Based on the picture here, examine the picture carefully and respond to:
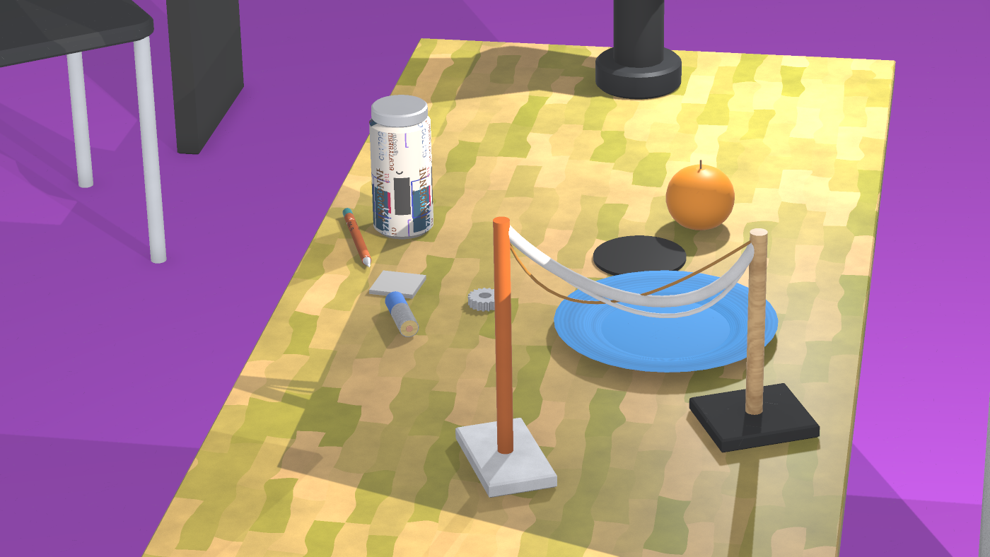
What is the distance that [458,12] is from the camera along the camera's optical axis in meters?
6.105

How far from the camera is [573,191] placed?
3257mm

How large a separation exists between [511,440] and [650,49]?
3.146 ft

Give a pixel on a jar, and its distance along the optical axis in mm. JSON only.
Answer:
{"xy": [401, 167], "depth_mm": 3102}

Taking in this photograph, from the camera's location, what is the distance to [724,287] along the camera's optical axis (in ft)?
8.749

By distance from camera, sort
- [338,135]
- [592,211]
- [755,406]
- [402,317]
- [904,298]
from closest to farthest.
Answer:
[755,406], [402,317], [592,211], [904,298], [338,135]

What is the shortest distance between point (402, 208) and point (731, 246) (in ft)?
1.224

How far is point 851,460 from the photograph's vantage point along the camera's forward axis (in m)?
4.313

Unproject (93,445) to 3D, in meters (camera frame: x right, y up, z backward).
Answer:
(-0.636, -0.265, -4.397)

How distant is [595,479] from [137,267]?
2.442 meters

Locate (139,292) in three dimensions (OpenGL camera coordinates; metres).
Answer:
(-0.626, -0.024, -4.886)

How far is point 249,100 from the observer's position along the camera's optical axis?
223.35 inches

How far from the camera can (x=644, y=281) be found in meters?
3.013

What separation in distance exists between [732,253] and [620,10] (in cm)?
88.8

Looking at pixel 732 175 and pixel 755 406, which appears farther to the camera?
pixel 732 175

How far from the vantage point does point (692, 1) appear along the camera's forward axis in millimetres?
6143

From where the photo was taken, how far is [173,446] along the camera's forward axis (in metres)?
4.391

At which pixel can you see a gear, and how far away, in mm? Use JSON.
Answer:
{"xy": [481, 299], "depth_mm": 2985}

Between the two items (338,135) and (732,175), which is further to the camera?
(338,135)
